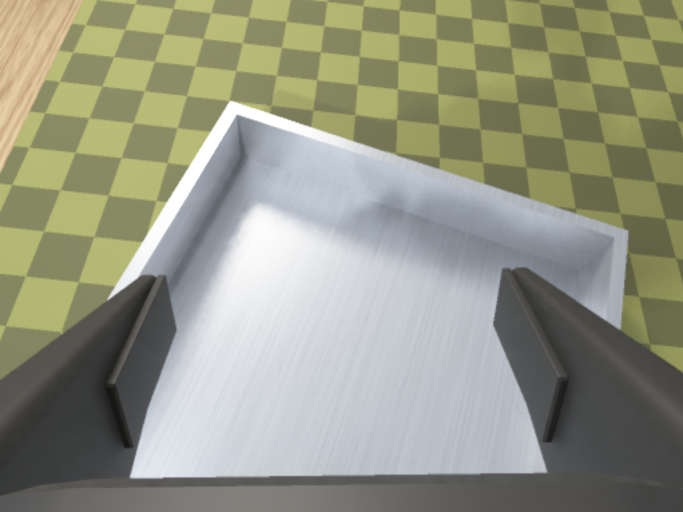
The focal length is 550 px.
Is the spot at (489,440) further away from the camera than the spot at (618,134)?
no

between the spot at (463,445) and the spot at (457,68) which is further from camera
the spot at (457,68)

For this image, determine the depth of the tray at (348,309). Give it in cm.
23.0 cm

